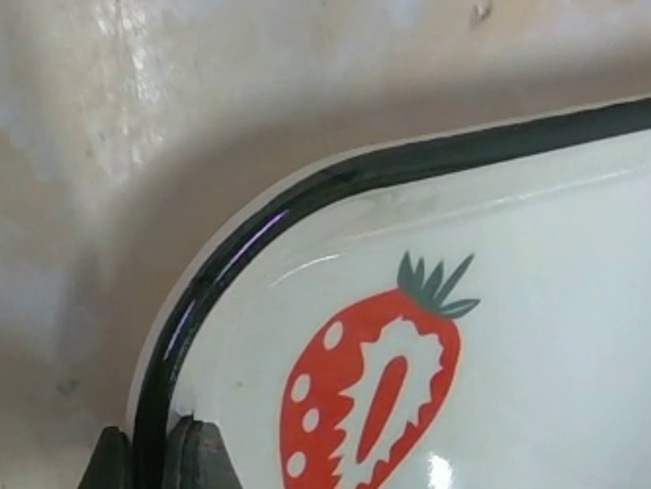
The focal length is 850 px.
Which is the closer of the two, the point at <22, 178> or the point at <442, 98>? point at <22, 178>
How far does the camera sit from the point at <149, 253>, in centimetres? Round it. Just the number. 14
checking depth order, the point at <571, 306> or the point at <483, 63> nearer the camera? point at <483, 63>
What's the length of the vector from the point at <22, 178> to the point at <571, 306>, in centimetres? Round it. Just the number. 14
What's the spatial distance between the point at <483, 63> and the point at <217, 409>, in centimetres? Round it. Just the number. 8
how far the point at <149, 253> from the point at <442, 98>
In centimetres, please. Round it. Just the number. 6
